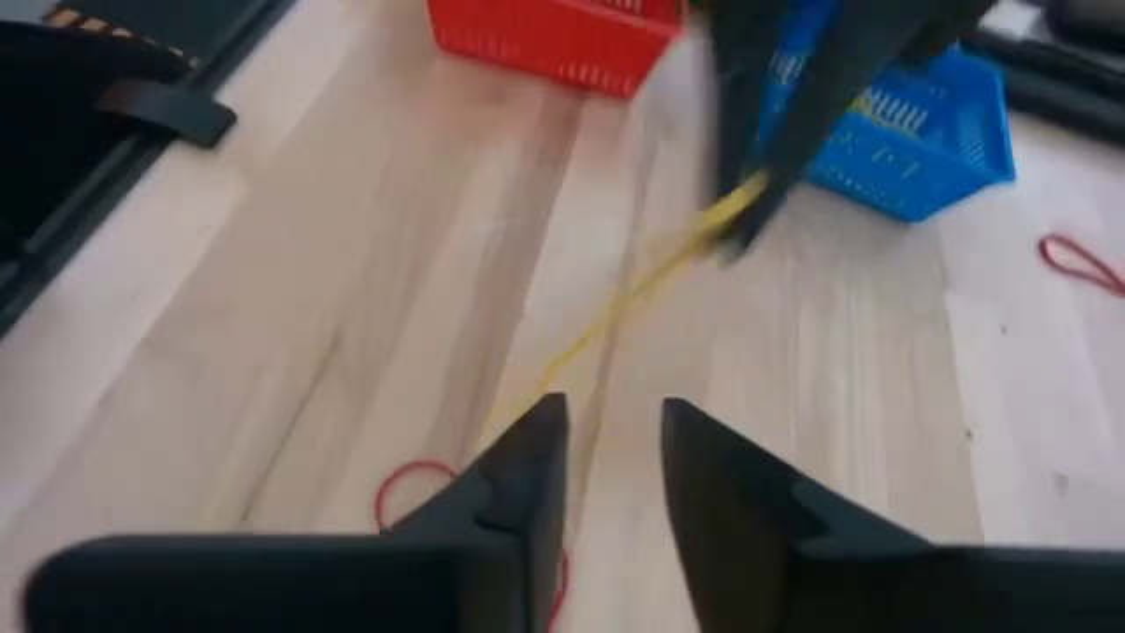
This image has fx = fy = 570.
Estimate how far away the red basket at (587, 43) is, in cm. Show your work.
Physical span ≈ 13.1 cm
Opposite edges: (443, 48), (665, 48)
Span in the image = 665 − 443 = 222 px
Depth = focal length × physical span ÷ span in the image = 570 × 13.1 ÷ 222 = 33.6 cm
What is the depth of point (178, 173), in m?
0.27
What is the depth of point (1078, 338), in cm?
34.1
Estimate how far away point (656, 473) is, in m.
0.24
